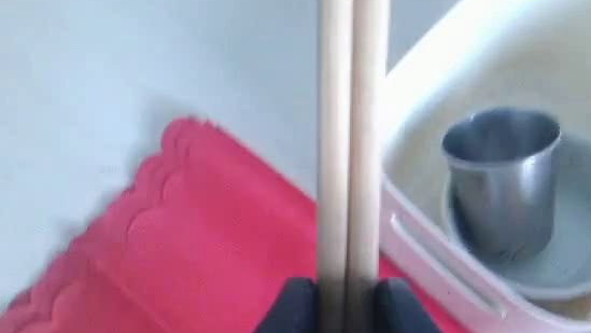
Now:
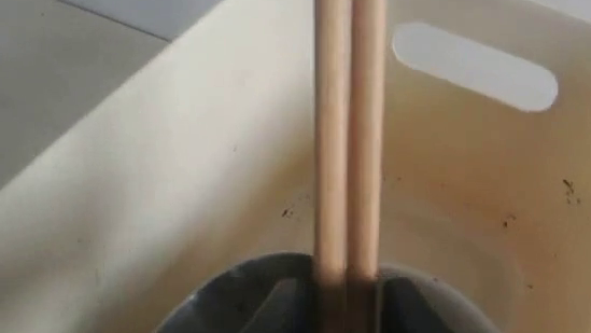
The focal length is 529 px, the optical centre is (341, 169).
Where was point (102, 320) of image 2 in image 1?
[411, 127]
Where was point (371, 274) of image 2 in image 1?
moved
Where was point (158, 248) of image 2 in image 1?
[440, 97]
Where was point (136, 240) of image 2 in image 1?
[437, 89]
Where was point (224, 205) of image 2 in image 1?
[469, 82]
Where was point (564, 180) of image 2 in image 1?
out of view
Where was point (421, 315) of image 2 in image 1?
on the gripper
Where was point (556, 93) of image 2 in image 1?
out of view
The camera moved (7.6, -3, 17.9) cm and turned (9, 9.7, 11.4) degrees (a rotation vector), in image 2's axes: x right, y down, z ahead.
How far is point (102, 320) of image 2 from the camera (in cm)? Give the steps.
In image 1: (411, 127)
Lens distortion: small
With the camera's turn undone = (411, 127) rotated by (-9, -9.7, -11.4) degrees = (320, 206)
Parallax in x = 320 − 102 = 218 px
Pixels from centre = 320 − 341 = -21 px
Depth = (focal length × move right − pixels from centre × move ahead) / parallax = (529 × 7.6 − (-21) × 17.9) / 218 = (4020.4 − (-375.9)) / 218 = 4396.3 / 218 = 20.2 cm
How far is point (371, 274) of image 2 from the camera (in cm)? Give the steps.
In image 1: it moved, so can't triangulate
Estimated depth ≈ 10.8 cm
